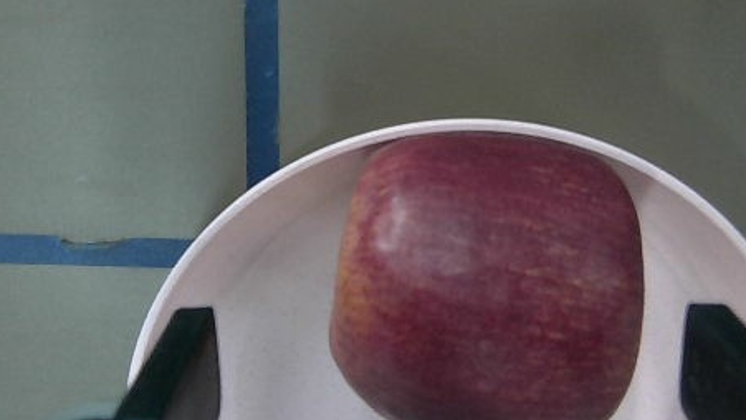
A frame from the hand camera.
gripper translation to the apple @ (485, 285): right: 0.7 centimeters, up: 1.0 centimeters, back: 0.2 centimeters
